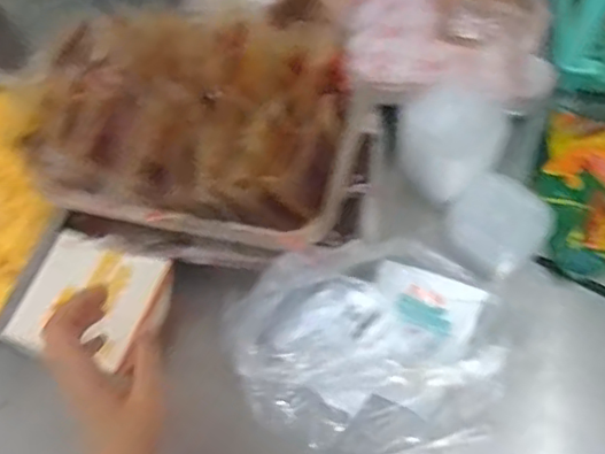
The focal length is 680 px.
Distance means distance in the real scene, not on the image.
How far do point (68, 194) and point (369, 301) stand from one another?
0.27 meters

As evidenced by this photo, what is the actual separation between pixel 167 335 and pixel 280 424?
15.8 cm

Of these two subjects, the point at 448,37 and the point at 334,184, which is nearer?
the point at 334,184

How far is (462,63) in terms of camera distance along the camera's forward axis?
0.75 m

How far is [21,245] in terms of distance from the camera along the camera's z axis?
653mm

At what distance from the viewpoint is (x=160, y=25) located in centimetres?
60.6

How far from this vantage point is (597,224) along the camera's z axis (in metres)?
0.64

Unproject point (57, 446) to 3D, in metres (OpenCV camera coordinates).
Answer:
(-0.216, 0.194, 0.593)

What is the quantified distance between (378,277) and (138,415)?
23.5cm

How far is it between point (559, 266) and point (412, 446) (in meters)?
0.22

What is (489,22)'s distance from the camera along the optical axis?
0.77 metres

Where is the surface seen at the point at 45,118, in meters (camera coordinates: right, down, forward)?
(-0.209, -0.086, 0.573)

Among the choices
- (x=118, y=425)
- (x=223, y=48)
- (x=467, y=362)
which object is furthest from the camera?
(x=223, y=48)

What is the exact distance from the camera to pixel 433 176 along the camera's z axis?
63.0 cm

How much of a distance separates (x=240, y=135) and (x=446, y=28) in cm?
35.5

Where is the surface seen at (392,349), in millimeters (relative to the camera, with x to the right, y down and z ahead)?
(71, 97, 527)

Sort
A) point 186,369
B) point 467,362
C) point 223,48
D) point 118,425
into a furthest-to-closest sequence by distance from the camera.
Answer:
point 186,369, point 223,48, point 467,362, point 118,425

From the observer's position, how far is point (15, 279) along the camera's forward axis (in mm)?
622

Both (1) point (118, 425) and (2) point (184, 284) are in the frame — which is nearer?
(1) point (118, 425)

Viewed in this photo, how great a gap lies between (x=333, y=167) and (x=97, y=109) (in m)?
0.20

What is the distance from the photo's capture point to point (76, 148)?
54.7cm

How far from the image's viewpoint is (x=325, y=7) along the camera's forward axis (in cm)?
76.8

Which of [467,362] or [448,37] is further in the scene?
[448,37]
